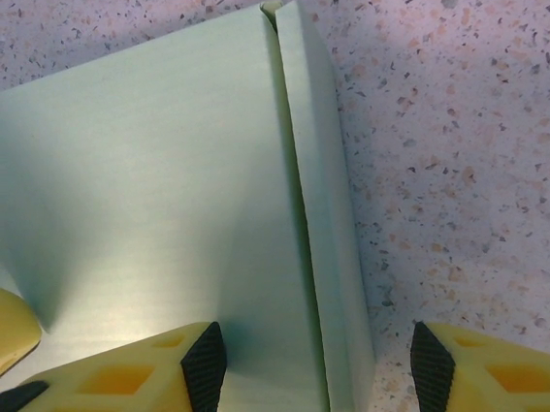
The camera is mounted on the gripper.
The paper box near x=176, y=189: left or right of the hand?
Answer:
left
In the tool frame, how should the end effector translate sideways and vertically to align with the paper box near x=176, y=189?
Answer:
left: 3.5 cm, then up: 3.3 cm
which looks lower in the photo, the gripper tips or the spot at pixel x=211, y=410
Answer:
the spot at pixel x=211, y=410
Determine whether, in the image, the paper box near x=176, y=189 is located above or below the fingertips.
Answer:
above
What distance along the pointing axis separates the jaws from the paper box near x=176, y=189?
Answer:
1.7 cm
